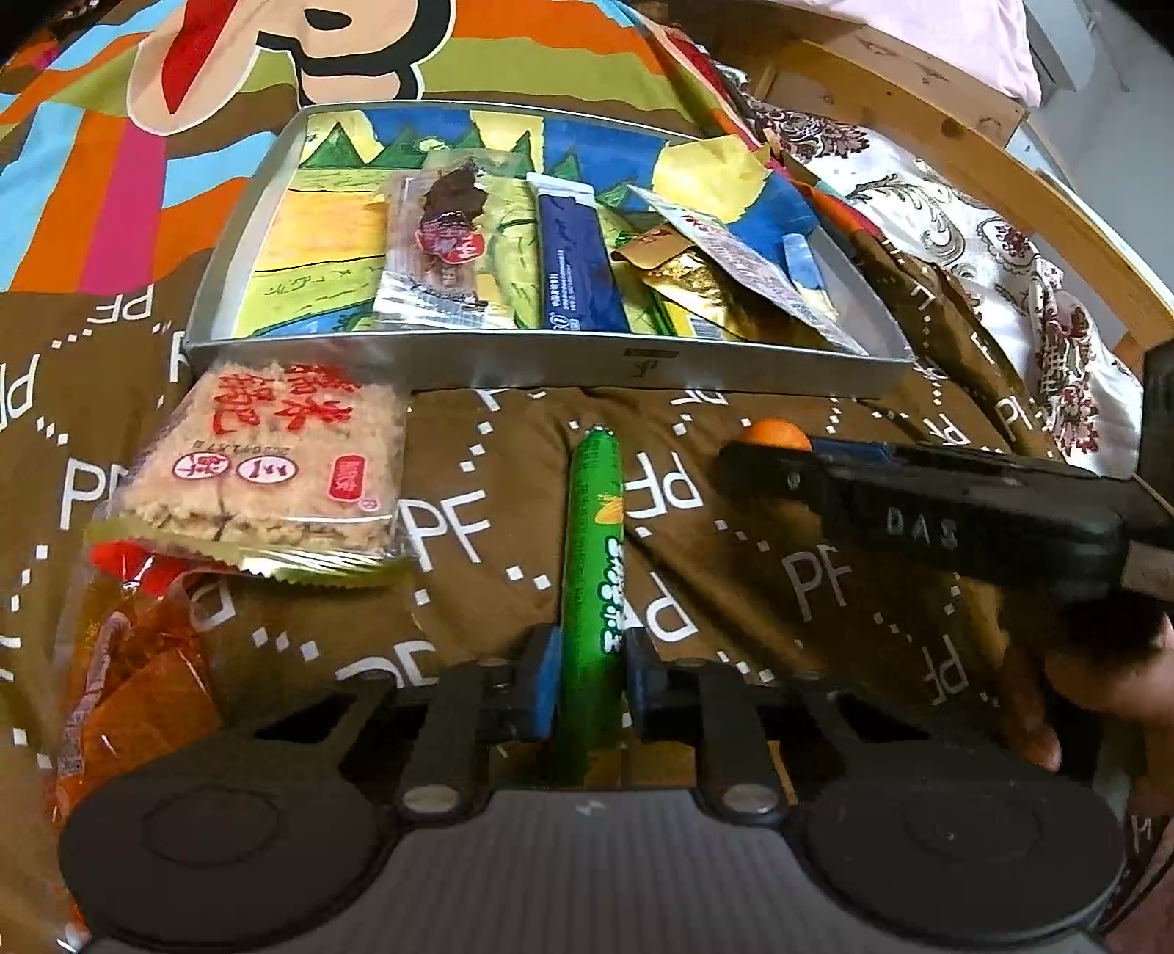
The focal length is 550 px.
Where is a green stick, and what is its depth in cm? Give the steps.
Location: (596, 557)
Edge pixels: (562, 605), (623, 608)
Span in pixels = sqrt((623 - 562)^2 + (608 - 605)^2) = 61 px
Real span: about 1.8 cm
Depth = focal length * real span / span in pixels = 550 * 1.8 / 61 = 16.2 cm
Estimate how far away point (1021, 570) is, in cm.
9.7
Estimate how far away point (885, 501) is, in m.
0.128
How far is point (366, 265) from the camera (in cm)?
23.1
